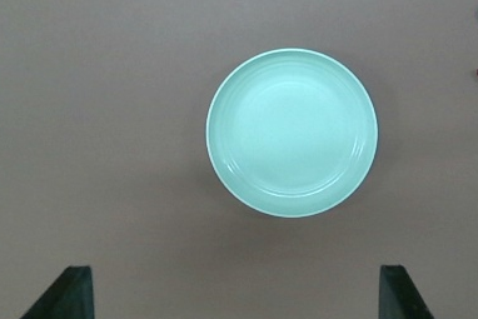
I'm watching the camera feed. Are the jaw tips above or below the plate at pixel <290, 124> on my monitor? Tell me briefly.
The jaw tips appear below the plate at pixel <290, 124> in the image.
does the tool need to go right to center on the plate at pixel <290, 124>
yes
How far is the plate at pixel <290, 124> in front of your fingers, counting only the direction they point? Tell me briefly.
About 0.414 metres, forward only.
